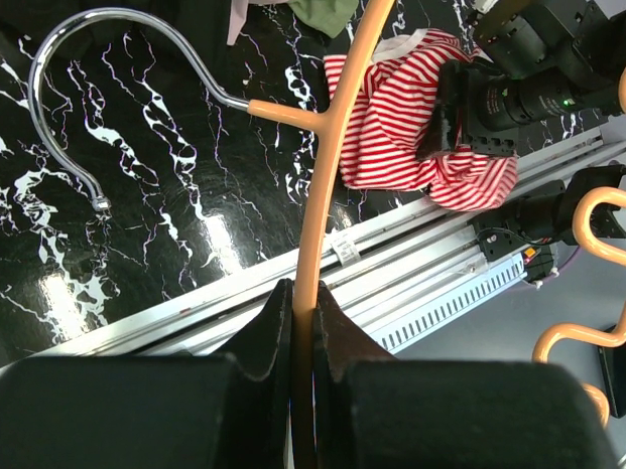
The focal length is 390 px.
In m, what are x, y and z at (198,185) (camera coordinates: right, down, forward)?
(-0.121, -0.051, 0.414)

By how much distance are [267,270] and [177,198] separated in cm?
12.2

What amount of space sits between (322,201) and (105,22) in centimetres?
37.4

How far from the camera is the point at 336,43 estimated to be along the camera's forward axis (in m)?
0.487

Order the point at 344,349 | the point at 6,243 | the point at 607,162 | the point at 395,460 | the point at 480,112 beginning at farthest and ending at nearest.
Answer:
the point at 607,162
the point at 480,112
the point at 6,243
the point at 344,349
the point at 395,460

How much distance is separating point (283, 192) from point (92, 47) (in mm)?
237

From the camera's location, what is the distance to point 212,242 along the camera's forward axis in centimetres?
41.6

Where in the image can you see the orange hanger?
[335, 146]

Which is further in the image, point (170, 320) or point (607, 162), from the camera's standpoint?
point (607, 162)

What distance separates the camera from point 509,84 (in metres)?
0.383

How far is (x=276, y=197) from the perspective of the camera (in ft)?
1.466

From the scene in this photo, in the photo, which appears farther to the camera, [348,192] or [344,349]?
[348,192]

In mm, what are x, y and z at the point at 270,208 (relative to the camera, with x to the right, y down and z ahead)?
(-48, -29, 443)

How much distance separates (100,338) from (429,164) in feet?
1.316

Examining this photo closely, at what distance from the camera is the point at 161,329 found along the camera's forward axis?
393 mm

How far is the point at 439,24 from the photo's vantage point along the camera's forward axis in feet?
1.818

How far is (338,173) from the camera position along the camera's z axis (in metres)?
0.481

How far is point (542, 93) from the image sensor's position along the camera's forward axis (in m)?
0.349
